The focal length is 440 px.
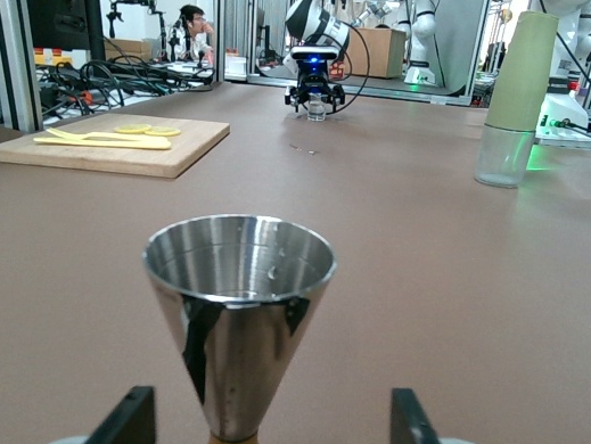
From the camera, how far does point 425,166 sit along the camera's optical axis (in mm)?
723

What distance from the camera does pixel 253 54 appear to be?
237.9 centimetres

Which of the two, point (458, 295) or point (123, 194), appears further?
point (123, 194)

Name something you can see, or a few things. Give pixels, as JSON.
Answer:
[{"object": "jigger", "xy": [239, 296]}]

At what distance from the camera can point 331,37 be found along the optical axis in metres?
1.12

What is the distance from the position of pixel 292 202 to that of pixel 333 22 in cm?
79.3

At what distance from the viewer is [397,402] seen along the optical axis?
0.14 m

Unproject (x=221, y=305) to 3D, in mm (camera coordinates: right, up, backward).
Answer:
(-16, -18, -96)

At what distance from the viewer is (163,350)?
0.807 ft

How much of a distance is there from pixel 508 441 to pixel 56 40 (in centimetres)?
144.6

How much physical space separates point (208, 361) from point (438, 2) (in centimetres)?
336.8

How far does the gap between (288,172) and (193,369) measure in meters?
0.52

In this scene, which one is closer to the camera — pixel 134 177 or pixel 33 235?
pixel 33 235

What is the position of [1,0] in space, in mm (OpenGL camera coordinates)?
(-398, 300, -607)

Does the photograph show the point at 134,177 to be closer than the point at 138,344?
No

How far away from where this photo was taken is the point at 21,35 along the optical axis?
63.8 cm

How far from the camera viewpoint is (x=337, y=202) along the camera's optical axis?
20.29 inches

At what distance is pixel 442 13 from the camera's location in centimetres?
294.2
